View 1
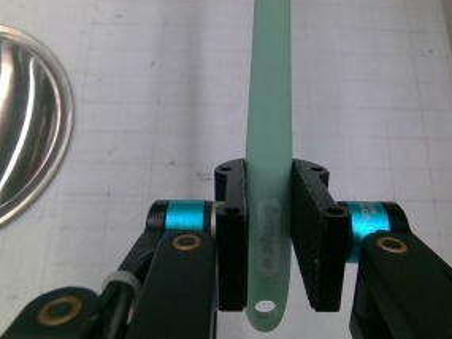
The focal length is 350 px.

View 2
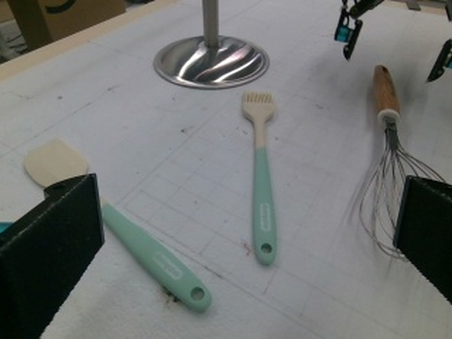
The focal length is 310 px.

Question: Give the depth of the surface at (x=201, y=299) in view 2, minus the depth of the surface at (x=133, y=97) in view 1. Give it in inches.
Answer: -1.5 inches.

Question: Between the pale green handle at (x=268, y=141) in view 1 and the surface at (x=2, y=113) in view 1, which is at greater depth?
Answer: The surface at (x=2, y=113) in view 1.

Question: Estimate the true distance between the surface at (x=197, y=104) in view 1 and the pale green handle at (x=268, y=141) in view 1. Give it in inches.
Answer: 5.1 inches.

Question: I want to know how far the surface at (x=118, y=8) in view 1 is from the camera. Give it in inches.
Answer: 9.3 inches.

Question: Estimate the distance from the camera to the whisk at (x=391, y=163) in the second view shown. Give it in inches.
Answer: 10.5 inches.

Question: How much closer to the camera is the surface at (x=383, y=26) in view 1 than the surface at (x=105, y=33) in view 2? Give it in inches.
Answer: 9.0 inches.

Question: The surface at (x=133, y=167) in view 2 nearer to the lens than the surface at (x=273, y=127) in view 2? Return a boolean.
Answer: True

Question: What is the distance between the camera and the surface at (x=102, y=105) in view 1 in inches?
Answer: 8.5 inches.

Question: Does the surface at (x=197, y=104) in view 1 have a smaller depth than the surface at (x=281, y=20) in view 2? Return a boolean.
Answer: True

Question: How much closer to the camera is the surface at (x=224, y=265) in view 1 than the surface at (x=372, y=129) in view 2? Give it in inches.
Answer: 8.9 inches.

